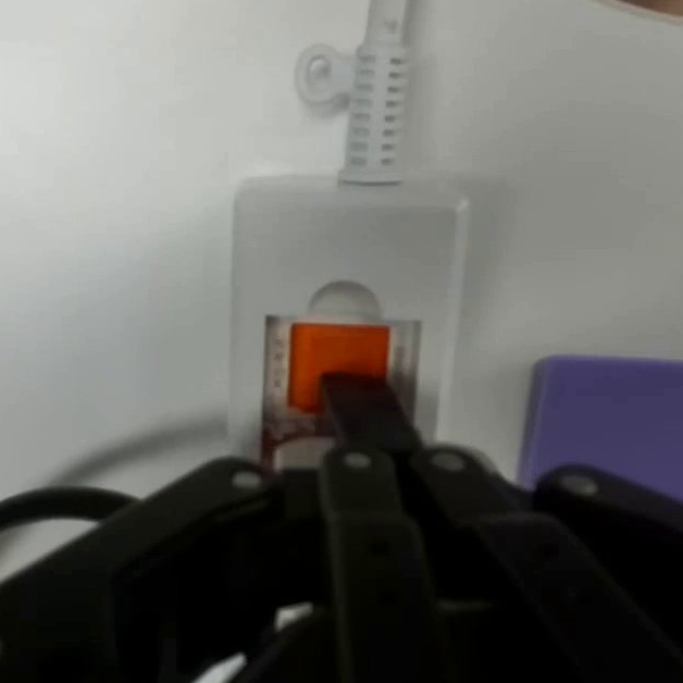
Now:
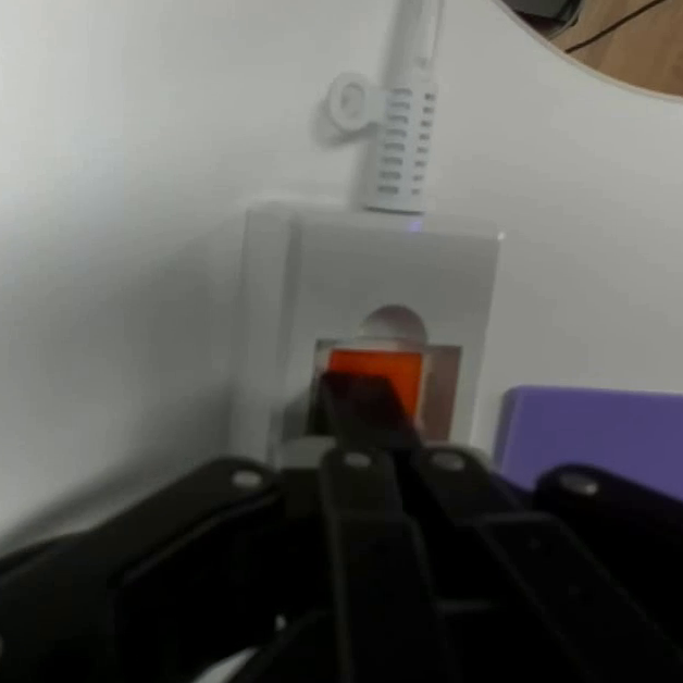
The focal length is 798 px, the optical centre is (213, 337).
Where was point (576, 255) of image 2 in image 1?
[612, 213]
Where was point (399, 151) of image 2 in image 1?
[366, 121]
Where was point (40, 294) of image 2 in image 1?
[51, 273]
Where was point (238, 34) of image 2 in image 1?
[214, 13]
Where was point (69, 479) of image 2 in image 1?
[91, 438]
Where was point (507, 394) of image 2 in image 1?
[537, 364]
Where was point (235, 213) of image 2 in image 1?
[225, 190]
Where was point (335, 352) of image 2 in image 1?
[297, 327]
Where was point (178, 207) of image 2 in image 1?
[170, 186]
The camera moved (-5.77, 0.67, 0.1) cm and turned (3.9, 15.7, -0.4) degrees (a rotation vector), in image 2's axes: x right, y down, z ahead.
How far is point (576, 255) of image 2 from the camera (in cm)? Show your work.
In image 1: (612, 213)
Lens distortion: small
Without the rotation = (612, 213) rotated by (-3.9, -15.7, 0.4) degrees = (365, 279)
Parallax in x = 365 - 576 = -211 px
Pixels from centre = 365 - 213 = 152 px
Depth = (focal length · move right - pixels from centre · move ahead) / parallax = (798 · (-5.77) - 152 · 0.1) / (-211) = (-4604.46 - 15.2) / (-211) = -4619.66 / (-211) = 21.9 cm
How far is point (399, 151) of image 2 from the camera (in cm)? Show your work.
In image 1: (366, 121)
Lens distortion: small
Without the rotation = (366, 121) rotated by (-3.9, -15.7, 0.4) degrees = (146, 182)
Parallax in x = 146 - 399 = -253 px
Pixels from centre = 146 - 213 = -67 px
Depth = (focal length · move right - pixels from centre · move ahead) / parallax = (798 · (-5.77) - (-67) · 0.1) / (-253) = (-4604.46 - (-6.7)) / (-253) = -4597.76 / (-253) = 18.2 cm
